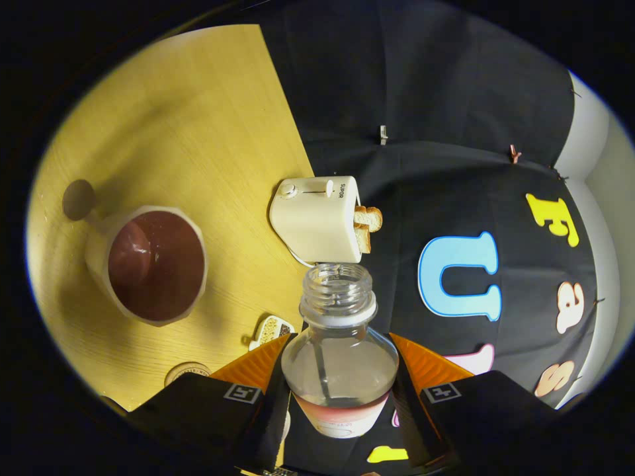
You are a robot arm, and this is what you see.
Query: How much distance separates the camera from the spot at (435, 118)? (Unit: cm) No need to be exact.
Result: 75 cm.
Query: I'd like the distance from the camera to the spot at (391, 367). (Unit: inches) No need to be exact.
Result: 3 in.
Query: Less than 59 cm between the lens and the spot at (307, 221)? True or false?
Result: True.
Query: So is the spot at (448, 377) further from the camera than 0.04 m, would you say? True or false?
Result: True.
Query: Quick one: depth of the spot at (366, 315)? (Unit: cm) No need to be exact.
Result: 8 cm.
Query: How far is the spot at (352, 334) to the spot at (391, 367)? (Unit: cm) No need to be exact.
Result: 3 cm.
